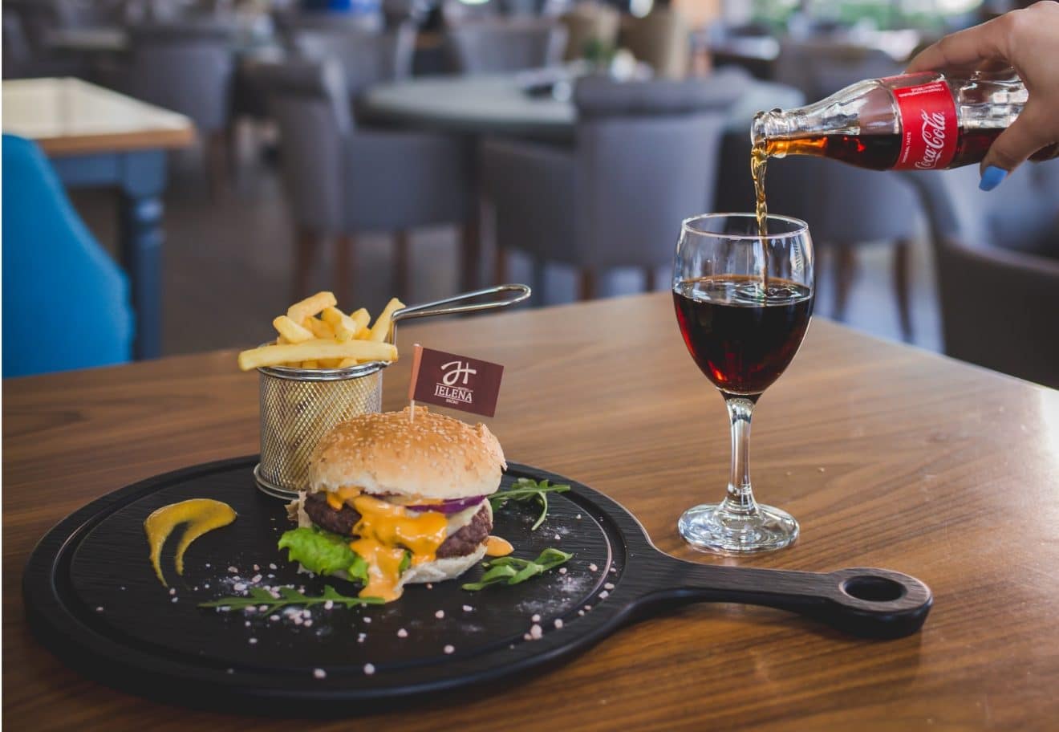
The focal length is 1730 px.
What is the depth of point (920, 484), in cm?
101.6
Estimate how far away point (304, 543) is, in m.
0.85
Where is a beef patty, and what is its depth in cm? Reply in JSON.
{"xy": [351, 516], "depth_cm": 86.4}
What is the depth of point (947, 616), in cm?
84.8
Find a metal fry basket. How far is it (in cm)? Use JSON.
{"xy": [337, 395], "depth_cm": 96.1}
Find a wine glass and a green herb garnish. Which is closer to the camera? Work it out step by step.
Wine glass: pixel (742, 351), depth ≈ 92.8 cm
Green herb garnish: pixel (290, 599), depth ≈ 82.1 cm
Compare the depths: 82.1 < 92.8
Closer: green herb garnish
